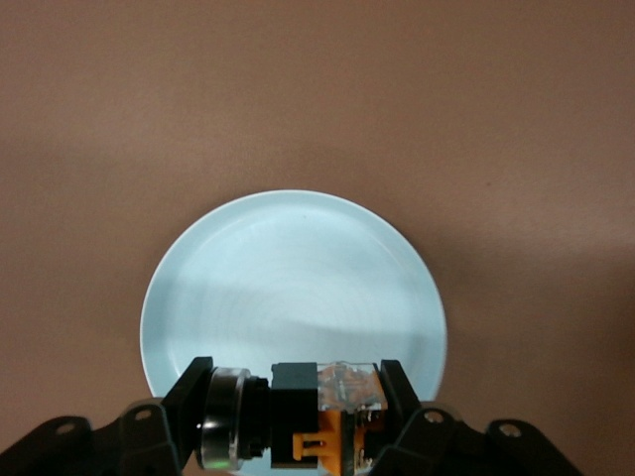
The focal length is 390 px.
* **point (260,229) depth estimate (mm):** 239
* **sensor-to-point (605,57) distance (mm):** 233
* **distance between point (404,214) and point (605,57) (mm):** 155
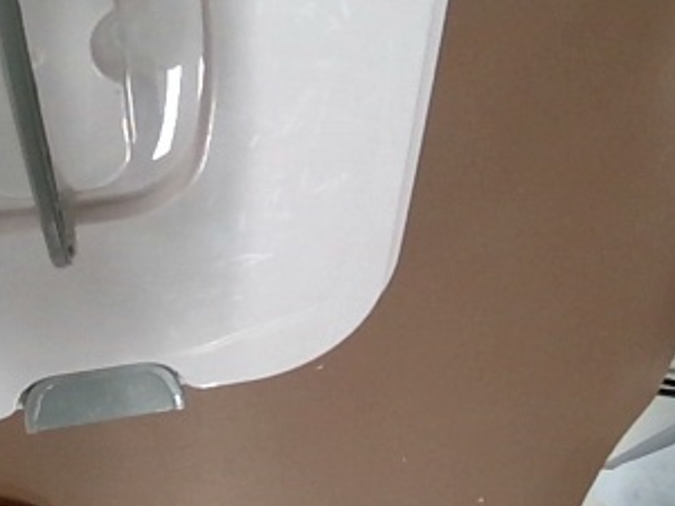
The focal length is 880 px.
* **point (581,403) depth estimate (mm):** 749
* **sensor-to-point (415,95) distance (mm):** 279
* **distance between point (25,25) and point (73,419) (mm):** 168
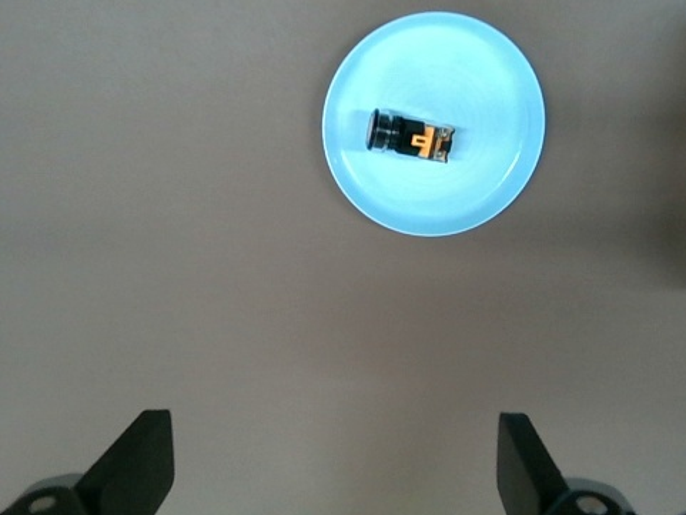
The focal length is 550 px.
* **point (661,149) depth estimate (mm):** 465
* **sensor-to-point (183,380) distance (mm):** 579
* **distance between point (661,149) and point (170,16) (mm):** 435
